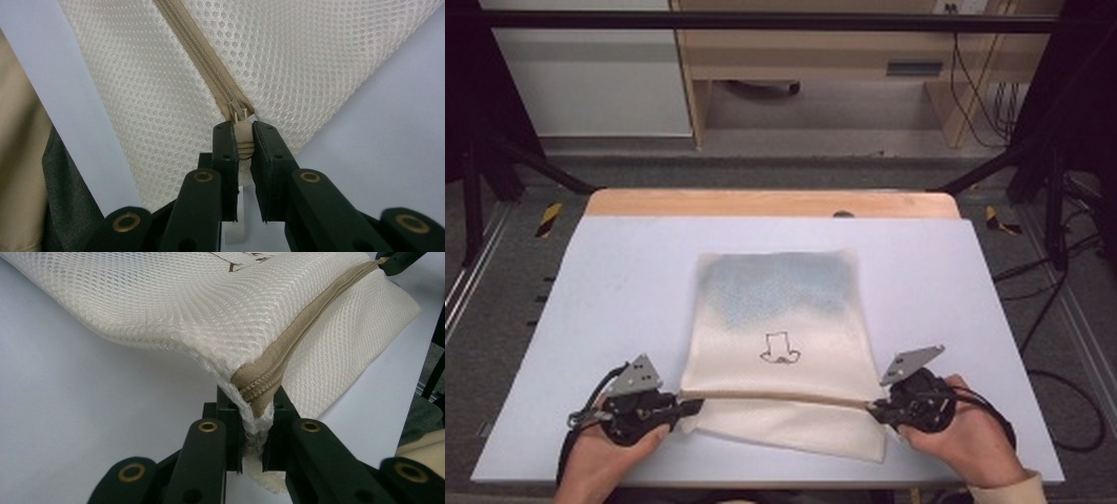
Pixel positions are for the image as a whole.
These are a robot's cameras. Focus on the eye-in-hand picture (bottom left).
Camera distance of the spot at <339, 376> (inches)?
7.0 in

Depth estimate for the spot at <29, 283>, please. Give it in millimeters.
180 mm

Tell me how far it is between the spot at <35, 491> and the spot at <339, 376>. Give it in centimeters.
20.1 cm

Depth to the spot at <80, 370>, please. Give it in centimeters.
14.6 cm

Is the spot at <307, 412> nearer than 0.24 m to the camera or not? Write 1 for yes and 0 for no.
1

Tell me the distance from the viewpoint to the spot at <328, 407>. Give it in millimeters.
176 mm

